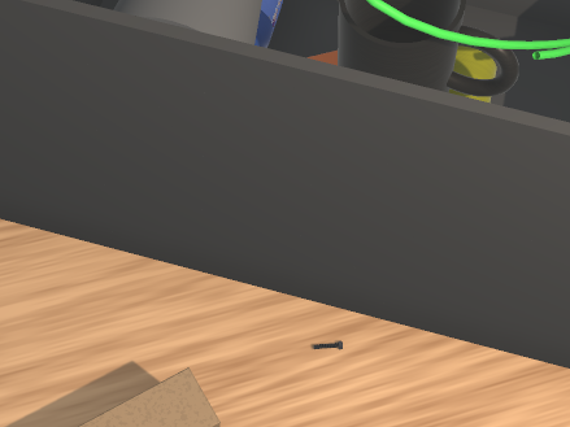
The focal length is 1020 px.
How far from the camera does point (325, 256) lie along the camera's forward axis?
0.555m

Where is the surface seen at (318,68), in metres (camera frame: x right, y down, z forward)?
(0.014, -0.060, 0.418)

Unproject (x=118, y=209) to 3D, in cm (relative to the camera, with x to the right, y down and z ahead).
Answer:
(-9.3, -0.2, 56.7)

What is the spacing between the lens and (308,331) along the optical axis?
1.964 ft

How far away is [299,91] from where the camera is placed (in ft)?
1.411

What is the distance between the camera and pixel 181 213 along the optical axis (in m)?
0.553

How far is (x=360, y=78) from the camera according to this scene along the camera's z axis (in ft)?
1.368

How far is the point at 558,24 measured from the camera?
0.719m

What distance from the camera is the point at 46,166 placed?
545 mm

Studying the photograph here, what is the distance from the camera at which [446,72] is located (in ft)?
1.858
